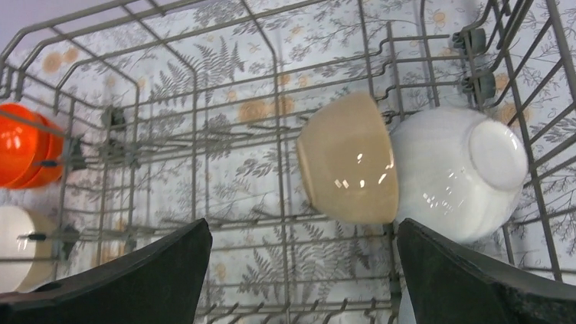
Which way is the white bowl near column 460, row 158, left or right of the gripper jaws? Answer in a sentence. With respect to the fingers, the white bowl near column 460, row 158 is located on the right.
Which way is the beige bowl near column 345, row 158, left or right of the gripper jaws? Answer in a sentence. With respect to the fingers, the beige bowl near column 345, row 158 is located on the right.
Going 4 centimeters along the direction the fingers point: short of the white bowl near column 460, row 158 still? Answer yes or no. yes
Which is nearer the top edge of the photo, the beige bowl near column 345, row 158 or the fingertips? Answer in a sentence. The beige bowl near column 345, row 158 is closer to the top edge than the fingertips.
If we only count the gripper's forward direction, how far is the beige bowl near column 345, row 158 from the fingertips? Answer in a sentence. The gripper's remaining advance to be level with the beige bowl near column 345, row 158 is 86 millimeters.
